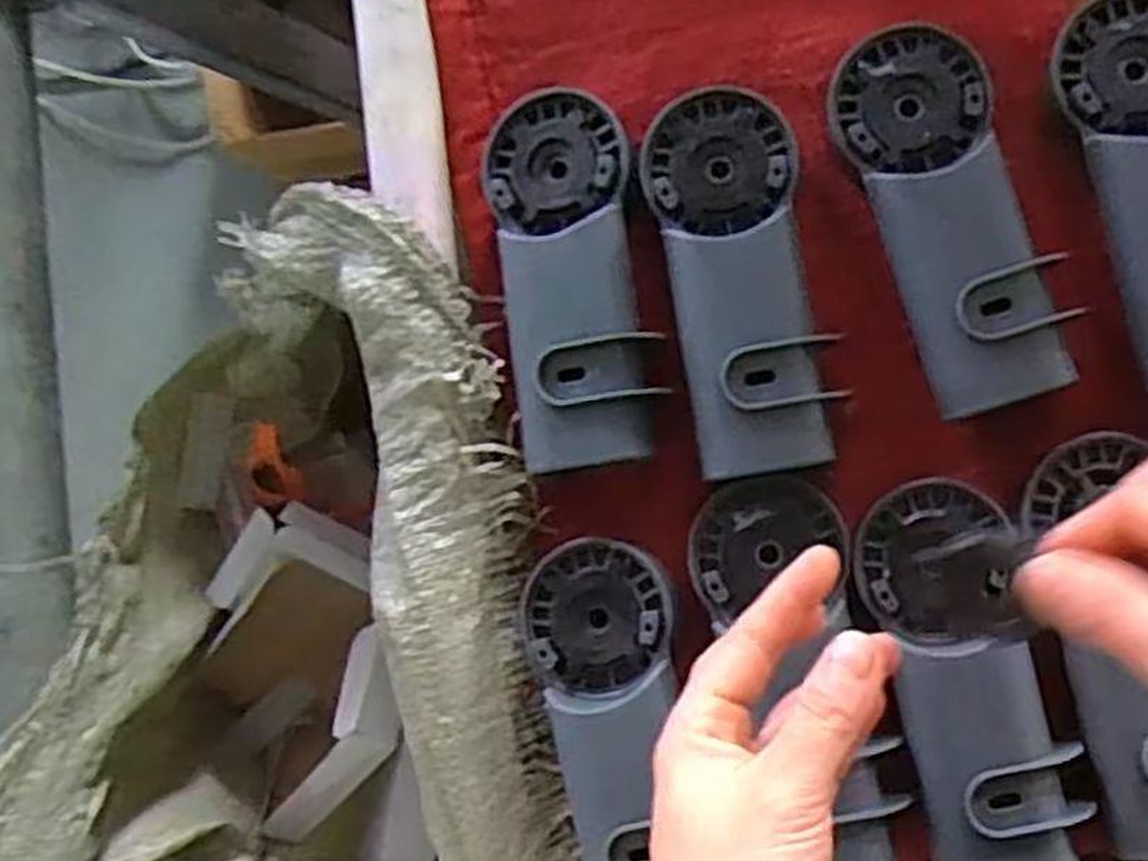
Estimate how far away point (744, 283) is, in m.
0.39
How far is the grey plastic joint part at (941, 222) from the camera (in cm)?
40.3
